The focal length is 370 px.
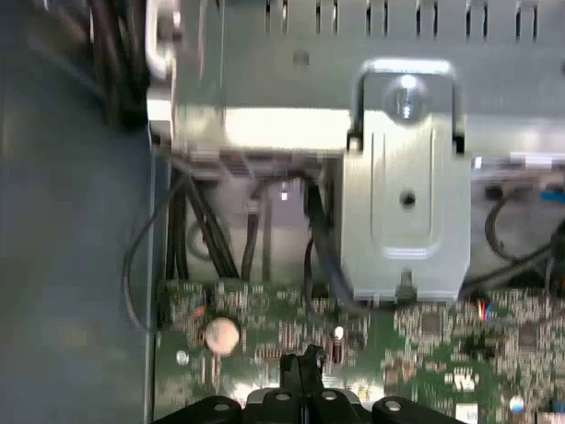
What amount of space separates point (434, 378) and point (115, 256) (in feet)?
0.64

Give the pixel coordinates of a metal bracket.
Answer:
(407, 176)

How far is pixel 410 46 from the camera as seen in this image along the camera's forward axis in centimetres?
13.8

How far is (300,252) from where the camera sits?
22.7 cm

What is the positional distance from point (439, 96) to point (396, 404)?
10.7cm

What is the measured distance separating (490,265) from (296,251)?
0.12m

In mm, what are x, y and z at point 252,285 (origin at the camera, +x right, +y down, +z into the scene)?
(-18, 44, 216)

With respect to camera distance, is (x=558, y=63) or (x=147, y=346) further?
(x=147, y=346)

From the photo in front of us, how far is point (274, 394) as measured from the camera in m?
0.10

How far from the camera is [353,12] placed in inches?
5.54

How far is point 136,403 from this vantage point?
0.702ft

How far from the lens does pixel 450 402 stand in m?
0.21

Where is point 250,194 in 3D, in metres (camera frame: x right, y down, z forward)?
(-0.020, -0.011, 0.230)

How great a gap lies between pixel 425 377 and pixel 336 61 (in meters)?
0.18

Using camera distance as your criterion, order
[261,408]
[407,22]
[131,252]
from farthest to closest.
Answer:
[131,252] → [407,22] → [261,408]

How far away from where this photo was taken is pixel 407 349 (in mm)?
213

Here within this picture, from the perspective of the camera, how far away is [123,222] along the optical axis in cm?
20.2
